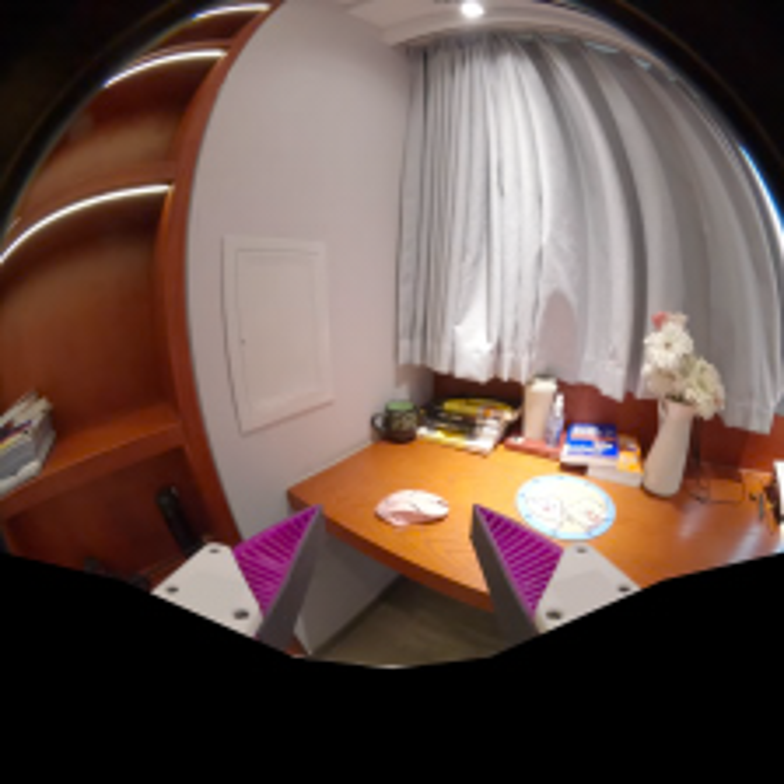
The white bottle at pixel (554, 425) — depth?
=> The white bottle at pixel (554, 425) lies at roughly 67.6 cm from the camera.
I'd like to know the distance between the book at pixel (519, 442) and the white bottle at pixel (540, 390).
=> Straight-line distance, the book at pixel (519, 442) to the white bottle at pixel (540, 390): 14.7 cm.
